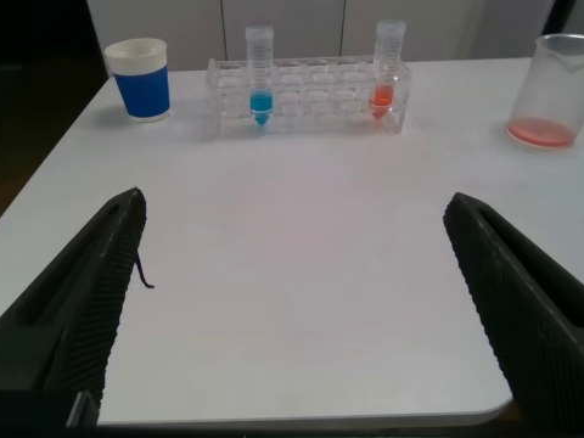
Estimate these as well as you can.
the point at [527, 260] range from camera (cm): 9.3
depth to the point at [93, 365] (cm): 7.6
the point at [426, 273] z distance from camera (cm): 32.7
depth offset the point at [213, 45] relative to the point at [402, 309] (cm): 100.6
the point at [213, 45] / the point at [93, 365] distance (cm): 139.4
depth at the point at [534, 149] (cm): 47.5
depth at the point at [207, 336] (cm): 27.7
